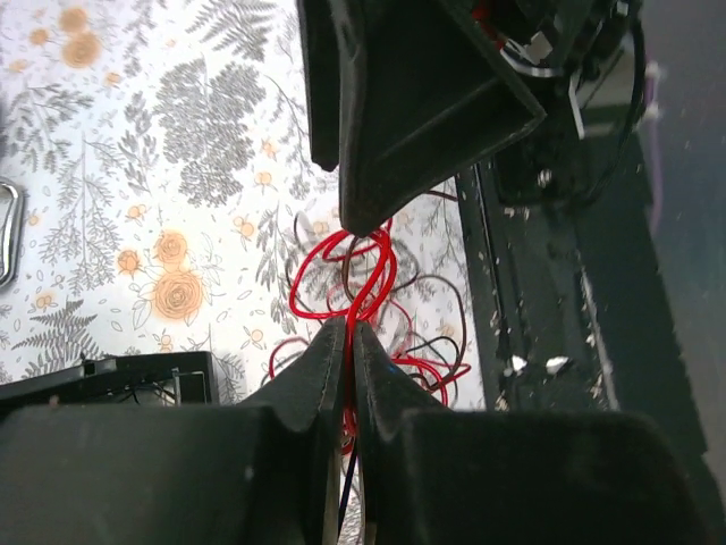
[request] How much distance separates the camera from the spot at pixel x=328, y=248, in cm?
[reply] 35.7 cm
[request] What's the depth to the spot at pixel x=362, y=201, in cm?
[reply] 16.4 cm
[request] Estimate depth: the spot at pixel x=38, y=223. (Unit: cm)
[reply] 39.6 cm
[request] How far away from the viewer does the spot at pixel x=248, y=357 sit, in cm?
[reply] 34.6 cm
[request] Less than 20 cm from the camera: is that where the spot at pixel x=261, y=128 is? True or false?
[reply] false
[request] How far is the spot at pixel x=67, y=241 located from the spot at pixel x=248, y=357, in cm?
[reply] 19.9 cm
